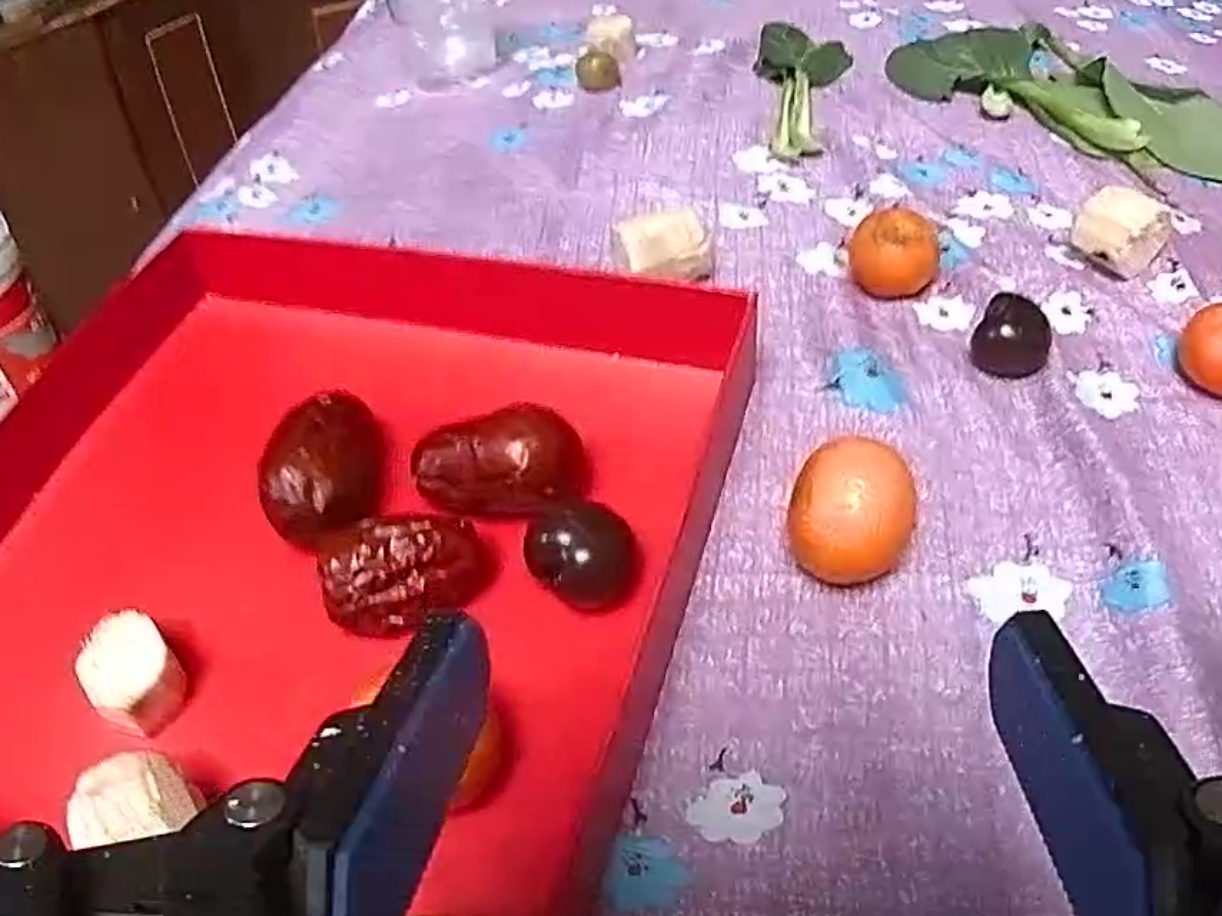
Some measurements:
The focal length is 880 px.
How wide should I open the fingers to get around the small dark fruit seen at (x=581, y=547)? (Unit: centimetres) approximately 2.9 centimetres
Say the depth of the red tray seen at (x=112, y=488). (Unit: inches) approximately 9.3 inches
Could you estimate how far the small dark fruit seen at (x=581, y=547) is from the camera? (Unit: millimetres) approximately 208 millimetres
